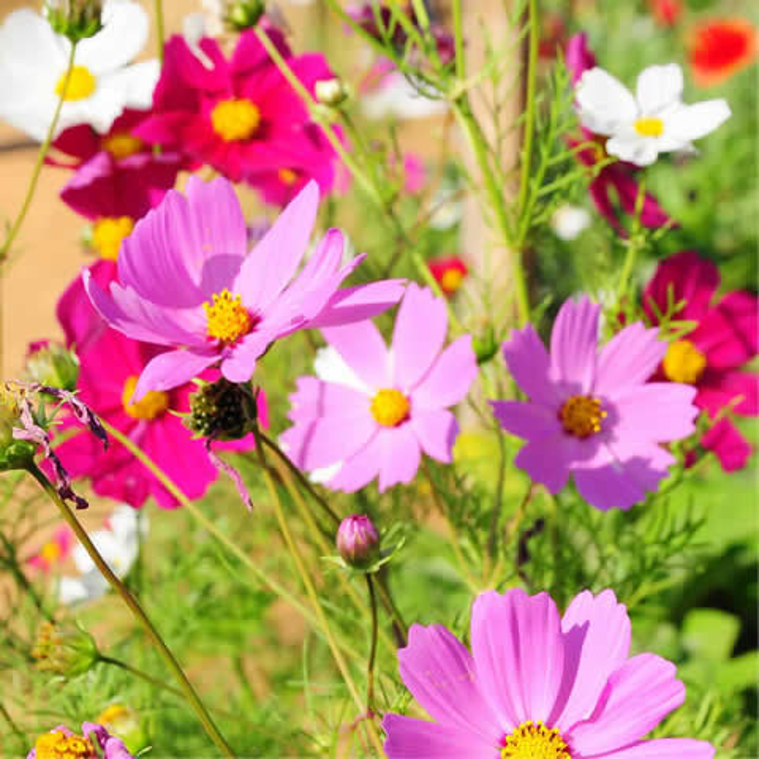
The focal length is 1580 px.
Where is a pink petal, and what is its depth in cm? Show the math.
Position in the image: (517, 655)
Opposite edges: (509, 590), (525, 720)
Span in the image = √((525 − 509)² + (720 − 590)²) = 131 px
True span ≈ 3.3 cm
Distance = focal length × true span / span in the image = 1580 × 3.3 / 131 = 39.8 cm
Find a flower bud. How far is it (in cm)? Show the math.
Position in the image: (65, 650)
Opposite edges: (35, 644), (98, 658)
Span in the image = √((98 − 35)² + (658 − 644)²) = 65 px
True span ≈ 1.9 cm
Distance = focal length × true span / span in the image = 1580 × 1.9 / 65 = 46.2 cm
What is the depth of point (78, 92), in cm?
56.7
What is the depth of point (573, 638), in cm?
40.6
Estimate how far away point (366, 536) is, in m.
0.405
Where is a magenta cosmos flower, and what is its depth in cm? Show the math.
Position in the image: (228, 285)
Opposite edges: (92, 298), (402, 282)
Span in the image = √((402 − 92)² + (298 − 282)²) = 310 px
True span ≈ 8.6 cm
Distance = focal length × true span / span in the image = 1580 × 8.6 / 310 = 43.8 cm
